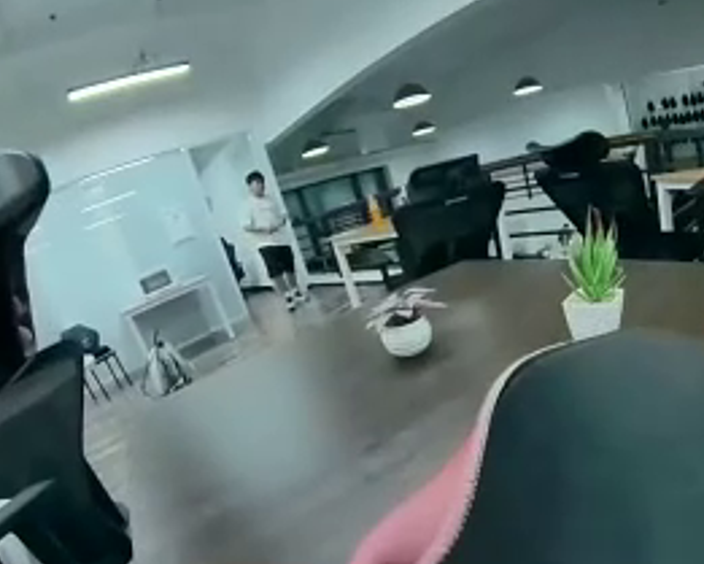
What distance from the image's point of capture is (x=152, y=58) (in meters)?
4.466

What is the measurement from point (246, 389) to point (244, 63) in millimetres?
5623

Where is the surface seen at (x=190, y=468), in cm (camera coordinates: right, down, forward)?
(-17.5, 19.0, 38.0)

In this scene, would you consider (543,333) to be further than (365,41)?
No

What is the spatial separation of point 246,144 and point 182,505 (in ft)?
18.448

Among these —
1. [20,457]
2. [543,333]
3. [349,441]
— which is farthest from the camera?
[20,457]

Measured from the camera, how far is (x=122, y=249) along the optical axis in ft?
14.199

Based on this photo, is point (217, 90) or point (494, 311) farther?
point (217, 90)

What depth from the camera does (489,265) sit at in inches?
33.95

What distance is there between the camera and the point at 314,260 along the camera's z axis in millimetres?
5945

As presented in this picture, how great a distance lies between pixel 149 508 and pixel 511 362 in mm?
395

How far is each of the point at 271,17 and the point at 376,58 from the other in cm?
166.3

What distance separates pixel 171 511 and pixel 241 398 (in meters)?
0.229

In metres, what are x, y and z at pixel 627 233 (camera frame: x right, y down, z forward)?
(1.105, -0.241, 1.485)

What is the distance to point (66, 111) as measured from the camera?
13.519ft

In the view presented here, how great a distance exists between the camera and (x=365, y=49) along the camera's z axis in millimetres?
3495

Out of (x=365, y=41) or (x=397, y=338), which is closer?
(x=397, y=338)

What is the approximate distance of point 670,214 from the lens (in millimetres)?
1966

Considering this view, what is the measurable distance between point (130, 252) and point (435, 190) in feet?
12.844

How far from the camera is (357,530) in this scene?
0.233m

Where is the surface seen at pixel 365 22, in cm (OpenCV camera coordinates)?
(10.2, -224.3, 336.4)

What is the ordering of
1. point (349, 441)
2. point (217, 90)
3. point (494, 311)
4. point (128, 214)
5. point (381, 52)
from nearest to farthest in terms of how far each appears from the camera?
point (349, 441), point (494, 311), point (381, 52), point (128, 214), point (217, 90)

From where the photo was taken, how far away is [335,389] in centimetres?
46.6
